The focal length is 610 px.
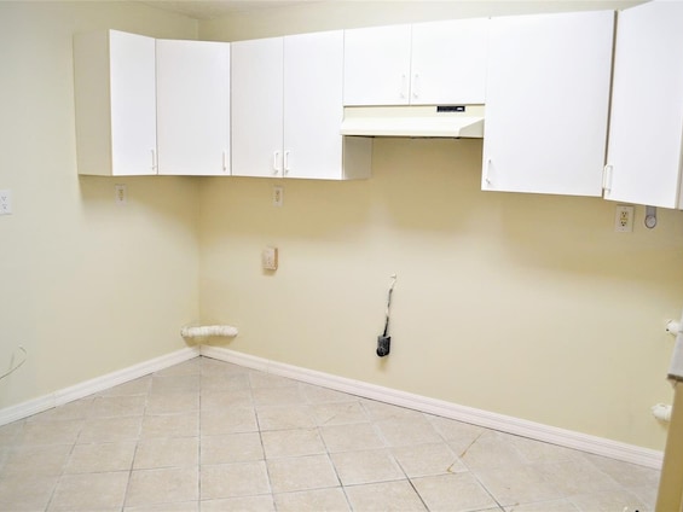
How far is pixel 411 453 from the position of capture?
10.0 feet

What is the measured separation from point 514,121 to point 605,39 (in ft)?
1.58

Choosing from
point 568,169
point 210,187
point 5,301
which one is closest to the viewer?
point 568,169

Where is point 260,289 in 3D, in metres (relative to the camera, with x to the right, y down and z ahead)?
(-0.54, 0.22, 4.07)

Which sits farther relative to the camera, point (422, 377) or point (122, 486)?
point (422, 377)

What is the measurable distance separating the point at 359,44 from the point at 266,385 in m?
2.12

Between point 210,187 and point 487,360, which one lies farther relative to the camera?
point 210,187

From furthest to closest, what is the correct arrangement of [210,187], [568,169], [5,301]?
[210,187]
[5,301]
[568,169]

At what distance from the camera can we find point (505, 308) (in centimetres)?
321

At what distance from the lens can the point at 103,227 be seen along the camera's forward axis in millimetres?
3633

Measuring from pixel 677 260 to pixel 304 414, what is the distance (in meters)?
2.07

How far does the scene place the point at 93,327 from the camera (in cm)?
367

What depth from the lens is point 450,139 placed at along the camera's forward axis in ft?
10.6

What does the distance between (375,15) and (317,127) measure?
0.71m

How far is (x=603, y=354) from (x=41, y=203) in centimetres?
300

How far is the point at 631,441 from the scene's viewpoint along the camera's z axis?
2963mm

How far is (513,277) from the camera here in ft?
10.4

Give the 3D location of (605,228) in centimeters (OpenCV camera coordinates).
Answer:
(125, -13, 290)

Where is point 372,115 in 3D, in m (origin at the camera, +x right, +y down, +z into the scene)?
(0.16, -0.72, 3.13)

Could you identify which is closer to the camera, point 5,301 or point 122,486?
point 122,486

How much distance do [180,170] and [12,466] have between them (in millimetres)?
1755

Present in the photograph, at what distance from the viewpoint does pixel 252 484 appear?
8.97 ft

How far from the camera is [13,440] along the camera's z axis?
3.08 m
